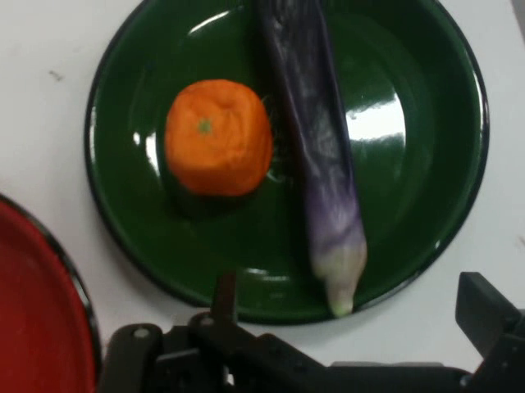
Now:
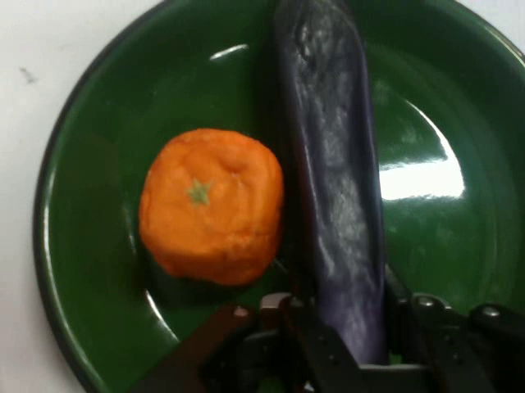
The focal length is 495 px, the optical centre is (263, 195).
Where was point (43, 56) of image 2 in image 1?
[65, 58]
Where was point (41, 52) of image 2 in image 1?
[62, 55]
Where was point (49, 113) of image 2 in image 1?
[79, 99]
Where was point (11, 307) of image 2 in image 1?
[83, 243]
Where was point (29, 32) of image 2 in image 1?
[50, 42]
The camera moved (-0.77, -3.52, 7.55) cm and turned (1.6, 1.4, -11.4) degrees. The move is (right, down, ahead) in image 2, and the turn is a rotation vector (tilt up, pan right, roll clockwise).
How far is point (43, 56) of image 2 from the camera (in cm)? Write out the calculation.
Match in image 1: (65, 58)
Lens distortion: small
Corrected for the turn = (65, 58) rotated by (-1.6, -1.4, 11.4) degrees = (82, 34)
Disparity in x = 82 - 43 = 39 px
Pixels from centre = 82 - 263 = -181 px
Depth = (focal length * move right - pixels from centre * move ahead) / disparity = (495 * (-0.77) - (-181) * 7.55) / 39 = (-381.15 - (-1366.55)) / 39 = 985.4 / 39 = 25.3 cm
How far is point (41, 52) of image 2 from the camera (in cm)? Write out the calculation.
Match in image 1: (62, 55)
Lens distortion: small
Corrected for the turn = (62, 55) rotated by (-1.6, -1.4, 11.4) degrees = (80, 30)
Disparity in x = 80 - 41 = 39 px
Pixels from centre = 80 - 263 = -183 px
Depth = (focal length * move right - pixels from centre * move ahead) / disparity = (495 * (-0.77) - (-183) * 7.55) / 39 = (-381.15 - (-1381.65)) / 39 = 1000.5 / 39 = 25.7 cm
